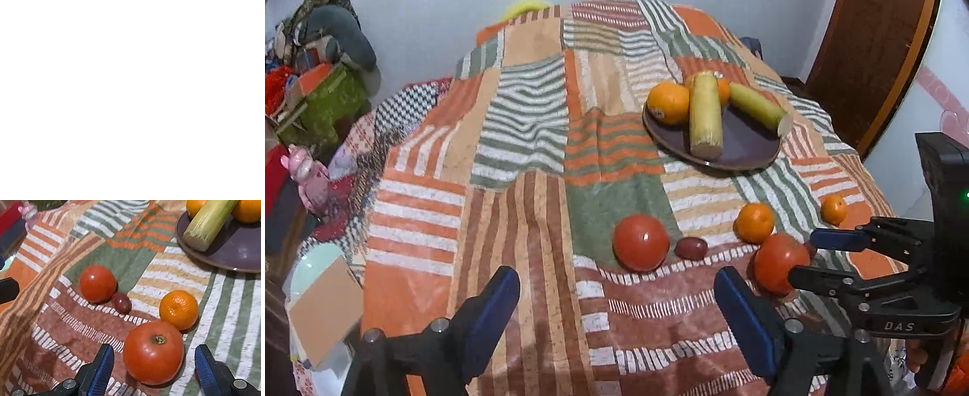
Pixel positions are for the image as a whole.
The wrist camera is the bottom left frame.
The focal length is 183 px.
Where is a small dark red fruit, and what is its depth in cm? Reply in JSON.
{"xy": [121, 302], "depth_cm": 19.2}
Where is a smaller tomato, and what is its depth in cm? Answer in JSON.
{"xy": [97, 283], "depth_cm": 20.2}
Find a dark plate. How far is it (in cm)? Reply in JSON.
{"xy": [244, 250], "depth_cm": 21.2}
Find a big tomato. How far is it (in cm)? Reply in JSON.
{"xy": [154, 356], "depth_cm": 12.2}
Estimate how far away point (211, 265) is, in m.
0.217
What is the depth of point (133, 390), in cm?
14.0
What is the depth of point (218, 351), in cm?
14.9
